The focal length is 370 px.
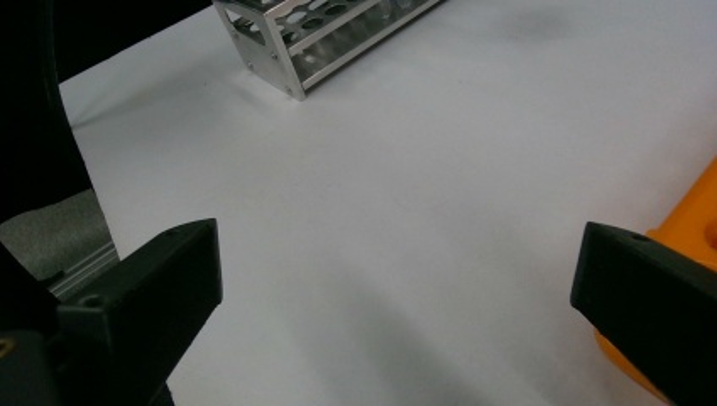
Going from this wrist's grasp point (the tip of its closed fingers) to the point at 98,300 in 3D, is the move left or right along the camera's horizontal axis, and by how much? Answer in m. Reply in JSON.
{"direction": "left", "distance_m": 0.051}

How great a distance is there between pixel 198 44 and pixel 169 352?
446 mm

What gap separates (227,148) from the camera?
0.946ft

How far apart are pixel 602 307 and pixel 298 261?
0.15 metres

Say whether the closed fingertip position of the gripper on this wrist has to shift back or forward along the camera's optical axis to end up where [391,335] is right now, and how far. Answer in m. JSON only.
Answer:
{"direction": "forward", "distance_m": 0.053}

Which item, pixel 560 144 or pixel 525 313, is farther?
pixel 560 144

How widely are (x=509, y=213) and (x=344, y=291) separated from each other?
3.70 inches

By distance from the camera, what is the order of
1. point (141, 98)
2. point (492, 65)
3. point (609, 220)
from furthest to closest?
point (141, 98), point (492, 65), point (609, 220)

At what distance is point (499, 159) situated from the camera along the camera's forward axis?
0.21 meters

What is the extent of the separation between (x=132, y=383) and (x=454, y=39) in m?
0.32

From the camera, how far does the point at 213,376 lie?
0.17 m

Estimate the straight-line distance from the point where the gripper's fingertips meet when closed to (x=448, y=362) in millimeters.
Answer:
78

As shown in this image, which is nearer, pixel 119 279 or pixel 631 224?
pixel 119 279

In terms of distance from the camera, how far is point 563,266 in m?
0.17

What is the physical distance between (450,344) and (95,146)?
35.9 centimetres

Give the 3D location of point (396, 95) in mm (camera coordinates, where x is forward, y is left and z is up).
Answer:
(277, -29, 81)

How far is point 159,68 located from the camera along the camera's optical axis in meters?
0.42

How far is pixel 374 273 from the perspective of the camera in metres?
0.19

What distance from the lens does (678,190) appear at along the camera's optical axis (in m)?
0.17

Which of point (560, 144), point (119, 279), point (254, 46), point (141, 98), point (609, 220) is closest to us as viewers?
point (119, 279)

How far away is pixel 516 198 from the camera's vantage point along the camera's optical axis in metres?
0.20

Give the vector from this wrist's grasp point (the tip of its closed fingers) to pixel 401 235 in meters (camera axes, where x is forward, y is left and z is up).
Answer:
(0.086, -0.015, -0.011)

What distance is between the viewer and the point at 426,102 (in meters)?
0.26

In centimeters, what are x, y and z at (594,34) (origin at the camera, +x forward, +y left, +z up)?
(26.5, -17.2, 12.2)

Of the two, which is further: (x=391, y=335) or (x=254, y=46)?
(x=254, y=46)

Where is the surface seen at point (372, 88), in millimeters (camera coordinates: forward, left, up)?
(290, -12, 90)

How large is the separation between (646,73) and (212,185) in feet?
0.97
